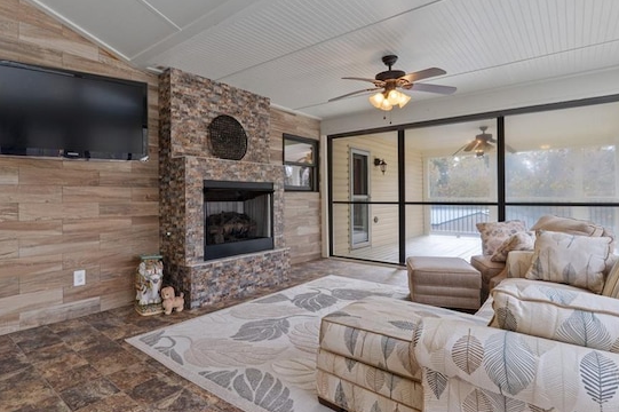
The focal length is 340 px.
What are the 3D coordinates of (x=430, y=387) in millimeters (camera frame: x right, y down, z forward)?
(448, 674, 1309)

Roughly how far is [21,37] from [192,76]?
1538 mm

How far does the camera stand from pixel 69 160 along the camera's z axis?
9.70 feet

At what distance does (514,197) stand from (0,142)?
5.53 meters

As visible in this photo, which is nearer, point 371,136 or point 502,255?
point 502,255

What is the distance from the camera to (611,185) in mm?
4107

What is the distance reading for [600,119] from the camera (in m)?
4.19

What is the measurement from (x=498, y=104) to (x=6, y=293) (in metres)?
5.78

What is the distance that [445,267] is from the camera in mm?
3397

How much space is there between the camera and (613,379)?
1.00m

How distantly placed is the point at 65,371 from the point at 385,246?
15.2ft

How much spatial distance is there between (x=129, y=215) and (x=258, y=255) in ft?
5.00

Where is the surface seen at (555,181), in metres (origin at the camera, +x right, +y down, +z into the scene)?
(3.06, -0.32, 4.38)

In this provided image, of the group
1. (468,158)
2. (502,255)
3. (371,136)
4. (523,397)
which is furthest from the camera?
(371,136)

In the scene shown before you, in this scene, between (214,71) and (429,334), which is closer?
(429,334)

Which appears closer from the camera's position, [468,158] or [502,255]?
[502,255]

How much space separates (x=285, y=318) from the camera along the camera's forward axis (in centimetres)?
315

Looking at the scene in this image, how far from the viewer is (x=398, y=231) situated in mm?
5533

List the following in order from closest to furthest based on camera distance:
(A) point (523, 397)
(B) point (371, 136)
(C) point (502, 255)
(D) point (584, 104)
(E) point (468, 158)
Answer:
(A) point (523, 397) → (C) point (502, 255) → (D) point (584, 104) → (E) point (468, 158) → (B) point (371, 136)

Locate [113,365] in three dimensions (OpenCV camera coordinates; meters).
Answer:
(-1.33, 1.08, 2.25)

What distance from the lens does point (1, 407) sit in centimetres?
179

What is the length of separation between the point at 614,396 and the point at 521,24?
2984mm

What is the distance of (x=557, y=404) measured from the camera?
1.06 metres
